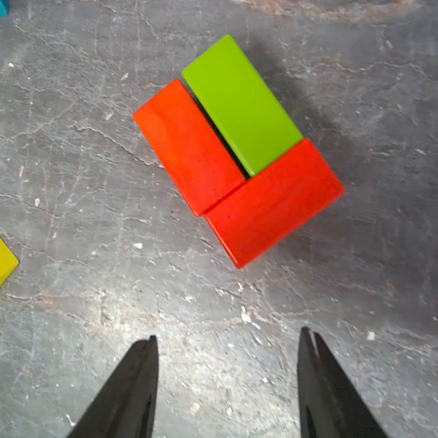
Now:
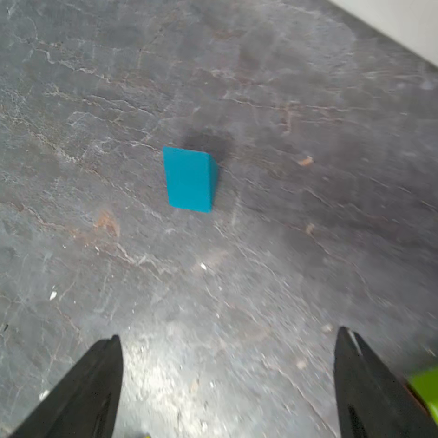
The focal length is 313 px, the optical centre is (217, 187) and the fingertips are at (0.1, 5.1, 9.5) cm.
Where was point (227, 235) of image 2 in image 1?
[26, 29]
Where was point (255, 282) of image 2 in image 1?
[58, 60]
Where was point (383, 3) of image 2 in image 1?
out of view
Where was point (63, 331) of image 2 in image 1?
out of view
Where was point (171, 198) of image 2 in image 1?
out of view
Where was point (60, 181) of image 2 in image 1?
out of view
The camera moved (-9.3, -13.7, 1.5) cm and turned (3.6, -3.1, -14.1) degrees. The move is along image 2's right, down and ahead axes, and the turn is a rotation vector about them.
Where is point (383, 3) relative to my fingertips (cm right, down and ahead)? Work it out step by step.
Same point in image 1: out of view, so can't triangulate
Depth ≈ 18.1 cm
Right of the camera ≈ 9.6 cm
Down from the camera ≈ -9.9 cm
Offset = (right, down, depth) − fingertips = (9.6, -9.9, 18.1) − (0.1, 5.1, 9.5) = (9.5, -15.0, 8.6) cm
Between the fingers? no
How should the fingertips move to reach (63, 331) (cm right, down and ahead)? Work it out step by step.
Same point in image 1: out of view, so can't triangulate
Depth ≈ 20.8 cm
Right of the camera ≈ -10.3 cm
Down from the camera ≈ 9.0 cm
Offset = (right, down, depth) − fingertips = (-10.3, 9.0, 20.8) − (0.1, 5.1, 9.5) = (-10.4, 3.9, 11.3) cm
Between the fingers? no
